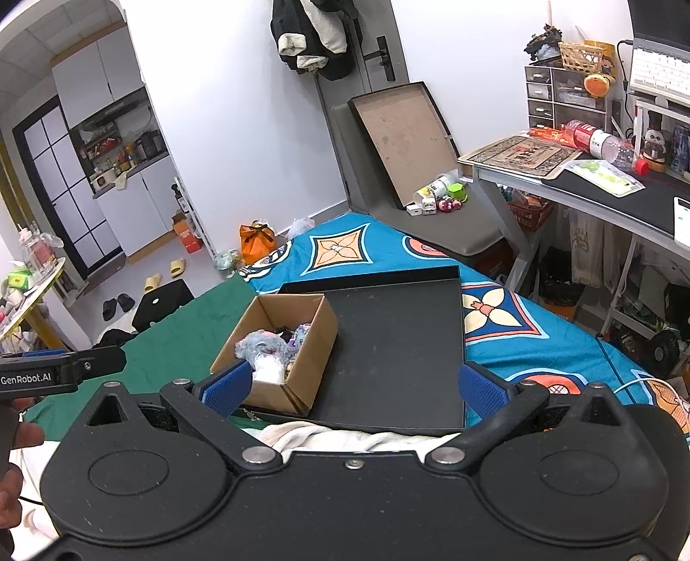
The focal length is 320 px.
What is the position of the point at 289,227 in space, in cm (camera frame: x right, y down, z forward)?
(-38.7, -34.4, 185.4)

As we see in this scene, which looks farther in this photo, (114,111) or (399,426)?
(114,111)

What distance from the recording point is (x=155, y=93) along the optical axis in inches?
44.55

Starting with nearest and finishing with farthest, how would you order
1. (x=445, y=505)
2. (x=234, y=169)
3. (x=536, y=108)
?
(x=445, y=505) < (x=536, y=108) < (x=234, y=169)

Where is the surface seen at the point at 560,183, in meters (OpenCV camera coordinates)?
(0.320, -0.158, 0.407)

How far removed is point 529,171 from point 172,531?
0.58m

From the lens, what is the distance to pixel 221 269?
158.0cm

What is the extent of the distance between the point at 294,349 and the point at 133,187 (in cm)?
253.2

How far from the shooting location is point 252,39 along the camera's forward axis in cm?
123.6

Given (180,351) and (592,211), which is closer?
(592,211)

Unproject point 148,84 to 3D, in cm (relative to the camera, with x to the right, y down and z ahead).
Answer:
(-99.5, -97.2, 108.8)

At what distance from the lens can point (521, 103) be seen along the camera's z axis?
74.3 cm

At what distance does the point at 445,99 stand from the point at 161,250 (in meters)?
2.46

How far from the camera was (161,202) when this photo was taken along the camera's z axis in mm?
2321

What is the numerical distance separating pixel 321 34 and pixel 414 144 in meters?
0.65

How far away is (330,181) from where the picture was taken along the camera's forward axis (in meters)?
1.90

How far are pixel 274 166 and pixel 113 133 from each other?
6.516 ft

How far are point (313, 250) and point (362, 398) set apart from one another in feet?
1.60

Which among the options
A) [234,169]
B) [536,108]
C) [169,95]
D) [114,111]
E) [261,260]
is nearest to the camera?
[536,108]

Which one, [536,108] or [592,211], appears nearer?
[592,211]

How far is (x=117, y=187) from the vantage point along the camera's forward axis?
2045mm

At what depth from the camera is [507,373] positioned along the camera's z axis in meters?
0.44

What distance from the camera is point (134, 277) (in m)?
2.14
